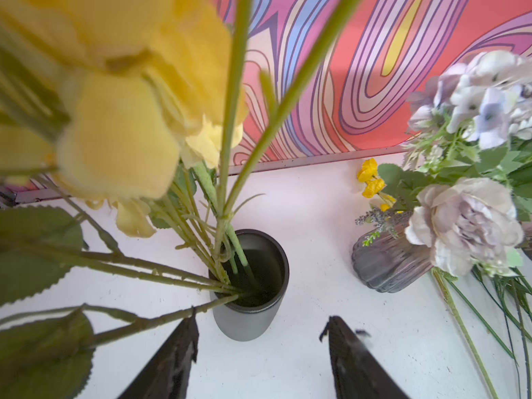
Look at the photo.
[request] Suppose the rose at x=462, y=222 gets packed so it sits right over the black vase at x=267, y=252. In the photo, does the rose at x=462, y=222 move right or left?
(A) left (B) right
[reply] A
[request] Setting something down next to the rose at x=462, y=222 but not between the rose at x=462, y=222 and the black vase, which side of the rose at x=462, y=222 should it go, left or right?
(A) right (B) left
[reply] A
